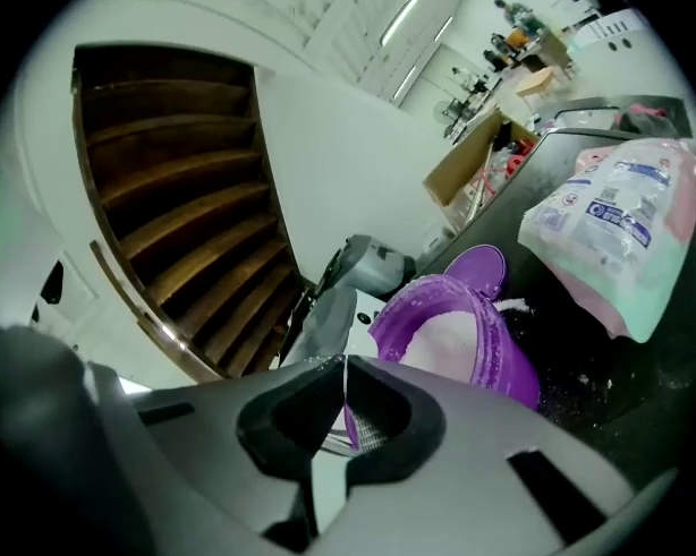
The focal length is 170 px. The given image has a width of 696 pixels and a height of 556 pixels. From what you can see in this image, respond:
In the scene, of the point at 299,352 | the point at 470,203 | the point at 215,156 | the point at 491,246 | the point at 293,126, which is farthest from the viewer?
the point at 293,126

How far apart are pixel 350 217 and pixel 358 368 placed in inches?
57.38

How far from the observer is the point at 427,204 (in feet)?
4.132

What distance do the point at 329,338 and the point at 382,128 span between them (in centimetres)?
140.9

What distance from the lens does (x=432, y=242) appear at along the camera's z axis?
0.942m

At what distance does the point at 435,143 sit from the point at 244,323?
6.715 feet

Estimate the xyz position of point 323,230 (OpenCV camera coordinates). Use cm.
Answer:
(-22.6, -44.2, 154.0)

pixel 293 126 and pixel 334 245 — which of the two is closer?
pixel 293 126

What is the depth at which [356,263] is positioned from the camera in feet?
3.329

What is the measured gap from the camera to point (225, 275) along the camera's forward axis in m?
1.104

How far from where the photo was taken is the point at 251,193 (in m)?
1.112

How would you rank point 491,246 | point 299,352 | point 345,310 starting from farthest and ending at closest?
point 345,310
point 299,352
point 491,246

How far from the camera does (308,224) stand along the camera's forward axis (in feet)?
4.997

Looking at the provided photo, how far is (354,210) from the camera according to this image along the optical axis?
138.6cm

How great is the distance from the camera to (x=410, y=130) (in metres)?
0.993

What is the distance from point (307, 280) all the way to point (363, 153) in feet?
4.614

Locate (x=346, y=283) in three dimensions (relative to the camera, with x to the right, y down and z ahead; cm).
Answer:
(-1.1, 3.5, 107.1)

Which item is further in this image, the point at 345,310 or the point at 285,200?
the point at 285,200

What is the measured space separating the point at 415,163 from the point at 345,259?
93.4 cm

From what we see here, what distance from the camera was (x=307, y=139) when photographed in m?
1.088

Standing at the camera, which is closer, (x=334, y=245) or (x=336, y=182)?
(x=336, y=182)

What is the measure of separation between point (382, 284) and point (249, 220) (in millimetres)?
1161

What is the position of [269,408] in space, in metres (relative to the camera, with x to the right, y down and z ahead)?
(-0.029, 0.048, 0.051)
